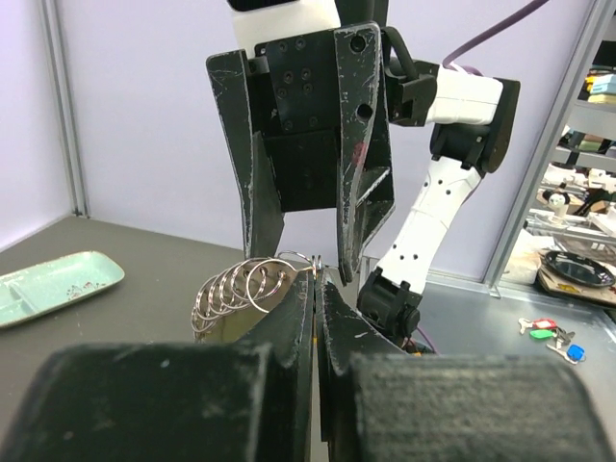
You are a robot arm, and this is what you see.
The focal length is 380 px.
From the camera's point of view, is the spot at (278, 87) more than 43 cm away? no
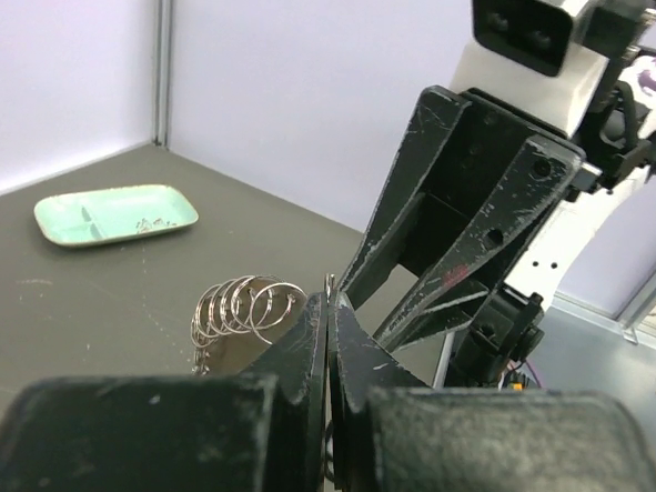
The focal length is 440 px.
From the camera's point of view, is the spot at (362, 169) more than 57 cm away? yes
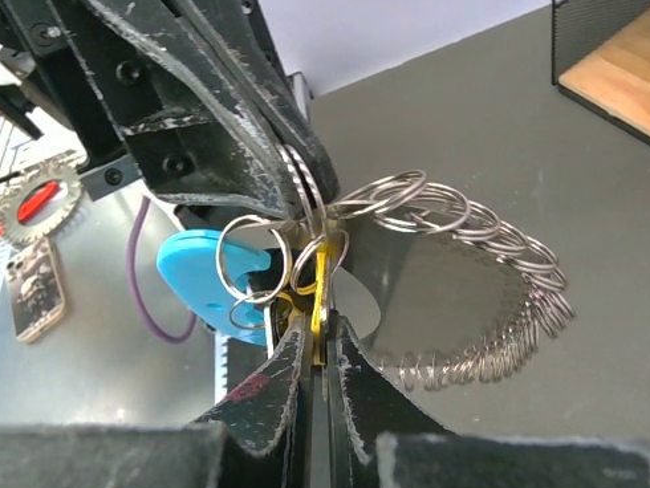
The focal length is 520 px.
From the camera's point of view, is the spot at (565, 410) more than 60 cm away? no
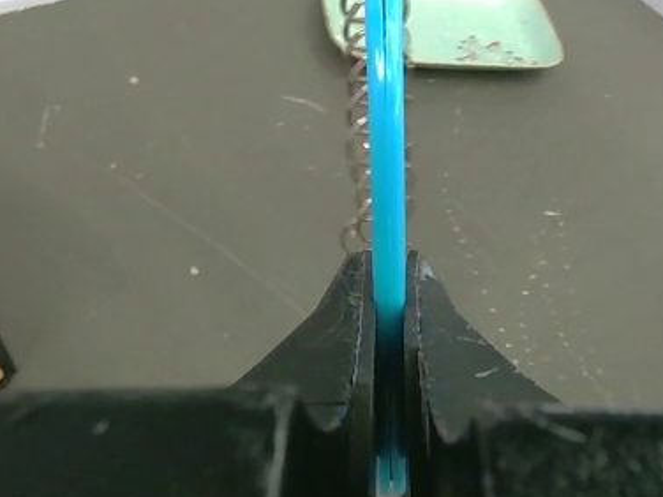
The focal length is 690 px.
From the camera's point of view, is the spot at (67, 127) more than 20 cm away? yes
